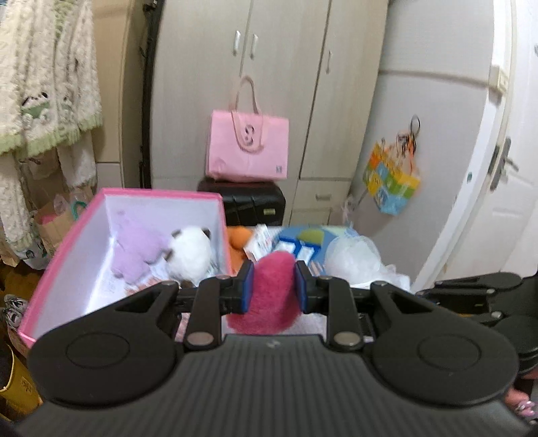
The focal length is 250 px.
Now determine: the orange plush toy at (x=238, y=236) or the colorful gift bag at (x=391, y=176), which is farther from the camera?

colorful gift bag

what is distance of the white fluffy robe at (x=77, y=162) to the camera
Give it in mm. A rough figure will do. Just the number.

871

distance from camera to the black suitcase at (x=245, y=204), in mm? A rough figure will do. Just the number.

975

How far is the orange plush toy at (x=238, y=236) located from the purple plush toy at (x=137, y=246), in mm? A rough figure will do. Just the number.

183

